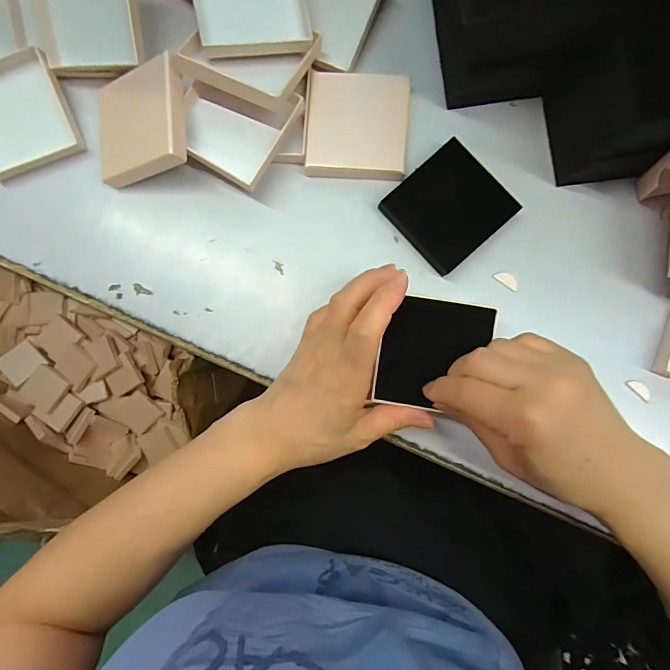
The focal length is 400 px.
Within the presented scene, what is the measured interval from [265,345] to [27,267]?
19.8cm

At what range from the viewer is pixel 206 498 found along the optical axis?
245mm

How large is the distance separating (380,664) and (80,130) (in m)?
0.411

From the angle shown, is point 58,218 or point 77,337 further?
point 77,337

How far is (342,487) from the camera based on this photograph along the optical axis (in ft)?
1.201

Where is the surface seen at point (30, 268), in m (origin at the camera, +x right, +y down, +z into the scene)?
(-0.238, -0.053, 0.315)

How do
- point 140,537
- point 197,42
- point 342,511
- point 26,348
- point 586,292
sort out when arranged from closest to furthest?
point 140,537 → point 197,42 → point 586,292 → point 342,511 → point 26,348

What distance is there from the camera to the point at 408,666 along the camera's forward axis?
190mm

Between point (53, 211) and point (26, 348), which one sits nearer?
point (53, 211)

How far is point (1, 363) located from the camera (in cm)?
89.1

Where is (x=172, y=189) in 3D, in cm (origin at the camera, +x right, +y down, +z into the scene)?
(-13.0, -11.7, 32.1)

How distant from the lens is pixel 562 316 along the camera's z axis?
299 mm

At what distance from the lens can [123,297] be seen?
0.313 m

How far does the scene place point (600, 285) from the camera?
0.298 meters

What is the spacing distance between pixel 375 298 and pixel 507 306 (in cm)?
12.7

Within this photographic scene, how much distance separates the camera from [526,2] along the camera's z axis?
0.260 meters

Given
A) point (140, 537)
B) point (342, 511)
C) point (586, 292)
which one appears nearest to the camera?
point (140, 537)

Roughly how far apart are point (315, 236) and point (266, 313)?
0.230ft

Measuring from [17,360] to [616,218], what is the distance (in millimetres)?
1103

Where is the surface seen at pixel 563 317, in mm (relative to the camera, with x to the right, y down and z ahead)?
(168, -13, 299)

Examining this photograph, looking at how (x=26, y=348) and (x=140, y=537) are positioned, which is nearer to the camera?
(x=140, y=537)

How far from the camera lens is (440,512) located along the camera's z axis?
0.363m

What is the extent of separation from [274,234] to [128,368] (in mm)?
769
